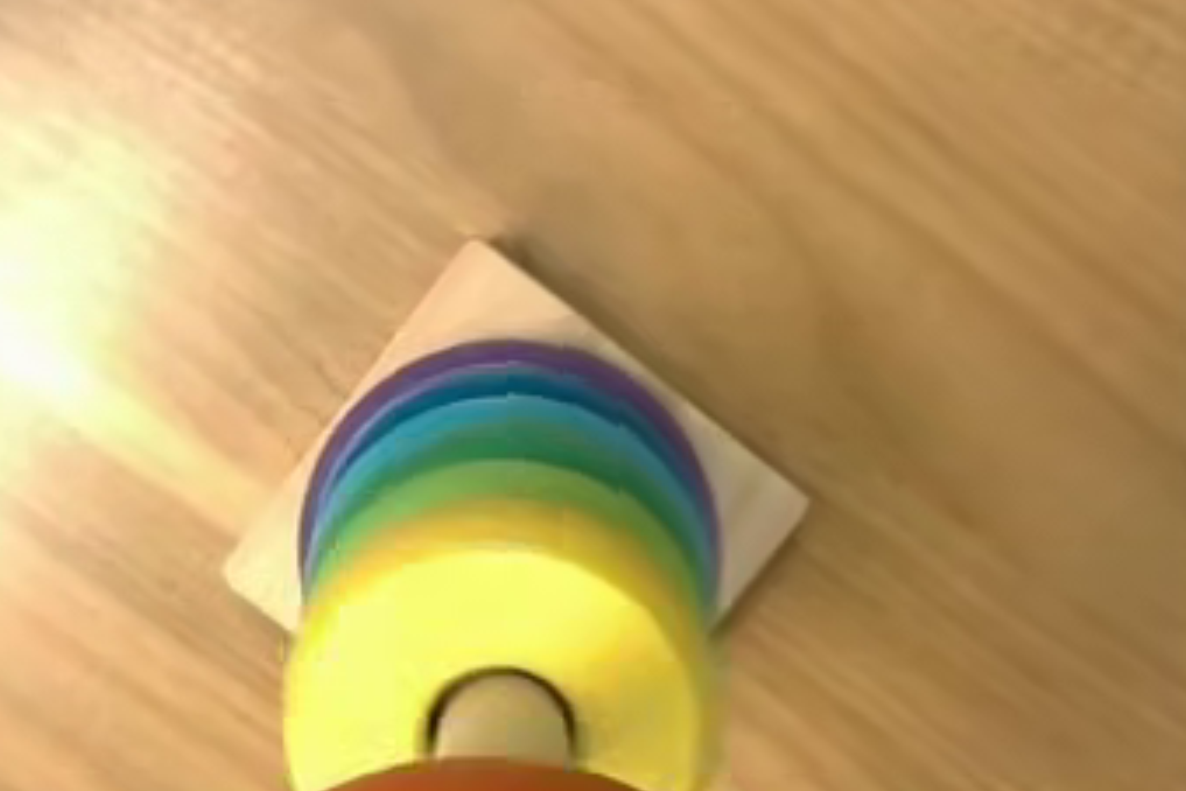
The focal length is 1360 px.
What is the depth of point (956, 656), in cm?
28.8
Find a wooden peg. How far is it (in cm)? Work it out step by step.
Pixel: (498, 722)
Opposite edges: (434, 713), (573, 722)
Size in pixels = √((573 − 434)² + (722 − 713)²) = 139 px
Actual size ≈ 1.5 cm
Depth = focal length × actual size ÷ size in pixels = 1360 × 1.5 ÷ 139 = 14.7 cm
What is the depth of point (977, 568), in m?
0.28
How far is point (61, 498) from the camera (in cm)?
28.7
